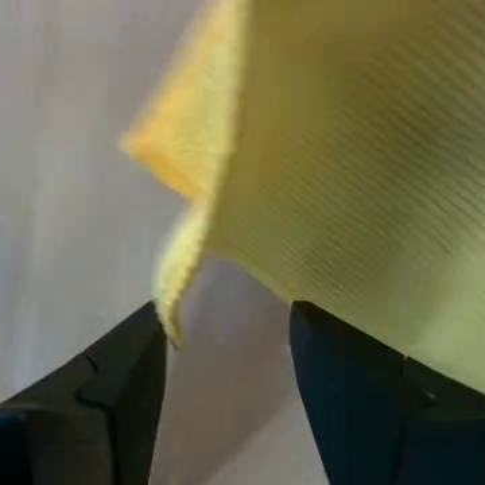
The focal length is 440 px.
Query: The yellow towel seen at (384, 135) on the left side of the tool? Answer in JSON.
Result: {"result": false}
